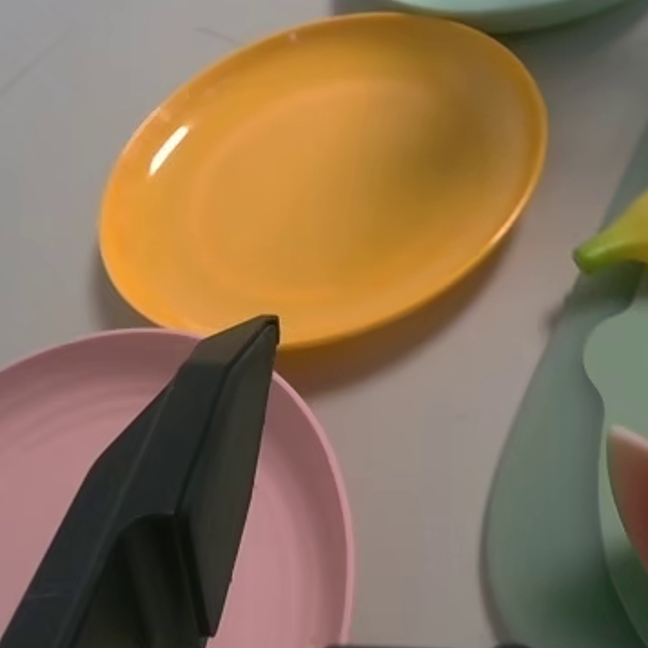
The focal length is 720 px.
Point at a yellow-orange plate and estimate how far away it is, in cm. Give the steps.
Location: (345, 164)
Opposite edges: (110, 272), (535, 90)
Apparent span = √((535 − 110)² + (272 − 90)²) = 462 px
True span ≈ 20.2 cm
Distance from the camera = focal length × true span / apparent span = 720 × 20.2 / 462 = 31.5 cm
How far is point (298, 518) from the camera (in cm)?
23.4
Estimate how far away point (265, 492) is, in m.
0.246
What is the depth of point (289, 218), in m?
0.322
